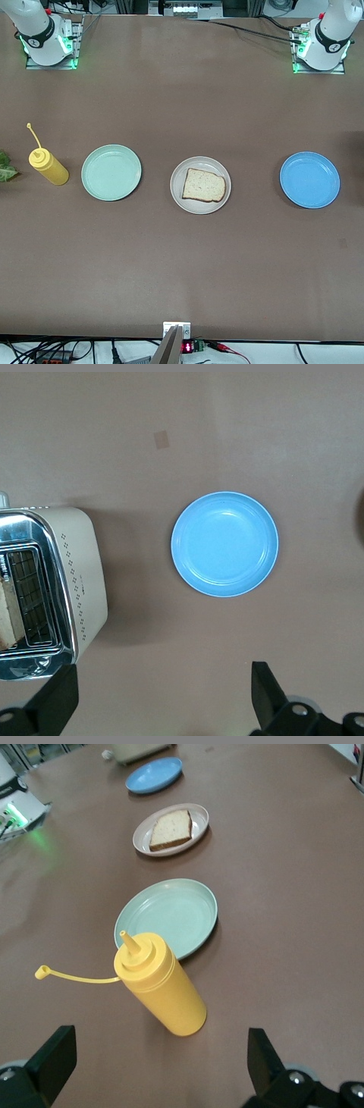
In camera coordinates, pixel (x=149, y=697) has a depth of 633 mm.
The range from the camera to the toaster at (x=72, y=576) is 433 mm.
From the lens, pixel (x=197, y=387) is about 522 mm away.
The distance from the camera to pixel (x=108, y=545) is 576 mm.
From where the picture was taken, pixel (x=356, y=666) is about 603 mm away.
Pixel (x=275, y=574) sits 575 mm from the camera.
